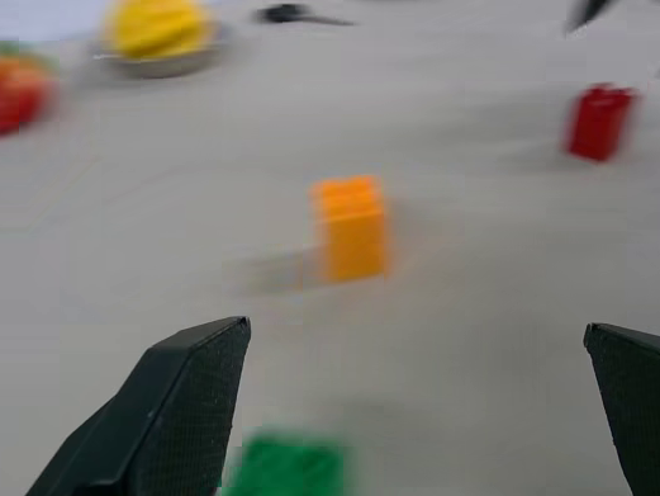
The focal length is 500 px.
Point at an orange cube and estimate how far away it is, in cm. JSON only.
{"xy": [351, 209], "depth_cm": 24.1}
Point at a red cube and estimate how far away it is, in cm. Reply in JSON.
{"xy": [602, 108], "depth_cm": 33.2}
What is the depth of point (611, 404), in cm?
9.3
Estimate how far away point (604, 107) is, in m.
0.33
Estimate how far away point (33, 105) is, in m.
0.44
